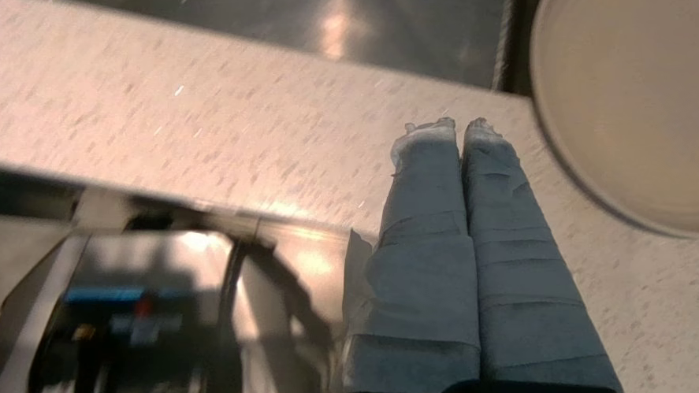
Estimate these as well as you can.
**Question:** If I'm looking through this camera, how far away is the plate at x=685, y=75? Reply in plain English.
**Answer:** 29.7 cm or so.

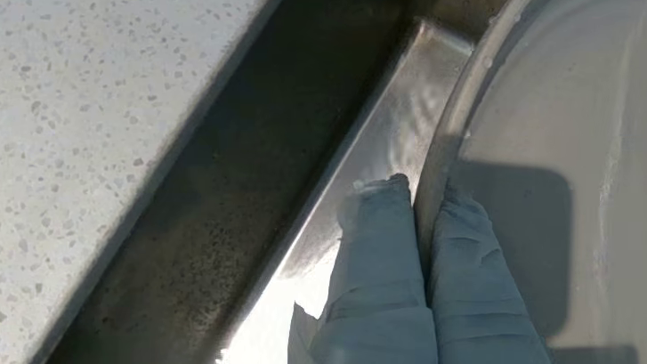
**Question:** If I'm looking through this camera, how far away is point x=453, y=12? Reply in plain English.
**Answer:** 49.1 cm or so.

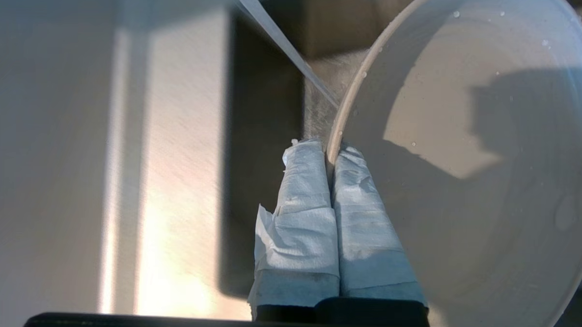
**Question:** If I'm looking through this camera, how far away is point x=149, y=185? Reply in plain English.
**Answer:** 47.4 cm or so.

